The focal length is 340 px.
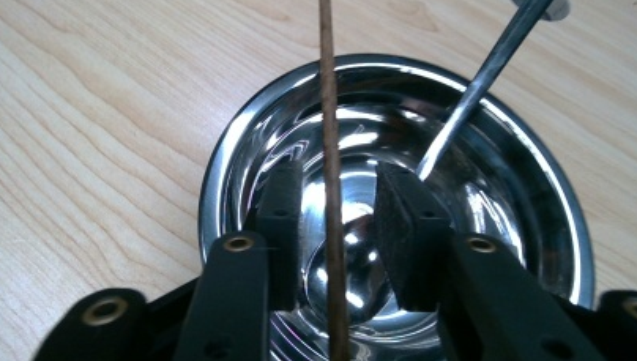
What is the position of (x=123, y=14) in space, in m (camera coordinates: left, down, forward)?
(0.116, -0.099, 0.200)

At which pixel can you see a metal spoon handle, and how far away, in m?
(483,78), 0.140 m

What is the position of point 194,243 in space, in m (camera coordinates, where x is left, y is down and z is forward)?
(0.056, 0.029, 0.154)

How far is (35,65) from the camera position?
179mm

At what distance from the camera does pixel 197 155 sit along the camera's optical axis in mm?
171

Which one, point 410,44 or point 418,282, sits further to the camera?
point 410,44

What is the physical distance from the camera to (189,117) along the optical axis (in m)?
0.18

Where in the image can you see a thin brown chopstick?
[327, 107]

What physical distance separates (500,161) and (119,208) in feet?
0.56

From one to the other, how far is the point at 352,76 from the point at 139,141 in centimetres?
11.0

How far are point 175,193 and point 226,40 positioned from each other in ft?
0.33

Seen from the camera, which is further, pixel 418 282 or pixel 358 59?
pixel 358 59

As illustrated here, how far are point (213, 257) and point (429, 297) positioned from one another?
1.86 inches

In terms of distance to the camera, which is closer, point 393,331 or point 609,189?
point 393,331

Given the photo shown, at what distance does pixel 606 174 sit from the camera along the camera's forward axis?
201mm

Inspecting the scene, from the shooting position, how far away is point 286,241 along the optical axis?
0.07m

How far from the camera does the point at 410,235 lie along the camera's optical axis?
0.241 ft

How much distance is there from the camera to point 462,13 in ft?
0.79

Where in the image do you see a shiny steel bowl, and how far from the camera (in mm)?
(215, 171), 115 mm

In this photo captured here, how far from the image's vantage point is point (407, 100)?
15.1 cm
